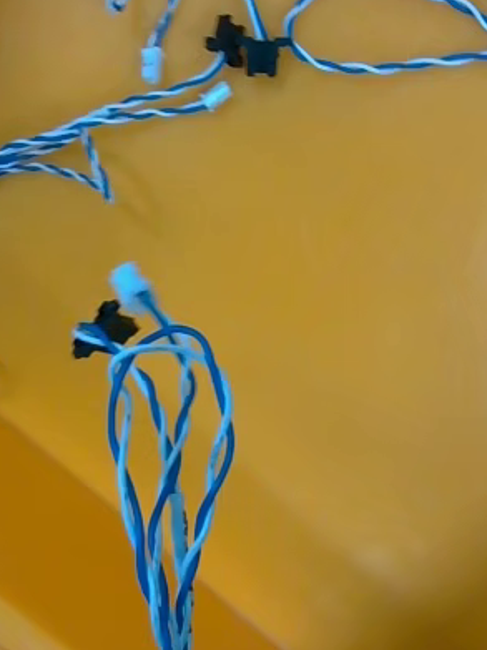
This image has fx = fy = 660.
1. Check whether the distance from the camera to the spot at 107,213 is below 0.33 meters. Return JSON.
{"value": true}
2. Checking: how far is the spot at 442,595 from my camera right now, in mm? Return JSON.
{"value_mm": 239}
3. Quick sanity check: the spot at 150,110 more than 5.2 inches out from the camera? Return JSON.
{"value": true}
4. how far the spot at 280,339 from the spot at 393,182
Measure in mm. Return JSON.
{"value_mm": 59}
